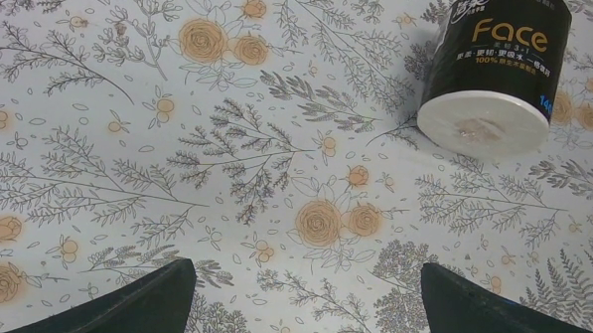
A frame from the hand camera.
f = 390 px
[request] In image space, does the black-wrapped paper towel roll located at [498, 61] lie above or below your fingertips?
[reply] above
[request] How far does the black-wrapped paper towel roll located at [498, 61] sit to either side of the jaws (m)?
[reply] 0.136 m right
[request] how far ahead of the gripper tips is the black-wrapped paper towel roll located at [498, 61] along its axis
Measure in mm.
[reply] about 187 mm
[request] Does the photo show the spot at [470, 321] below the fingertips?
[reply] yes
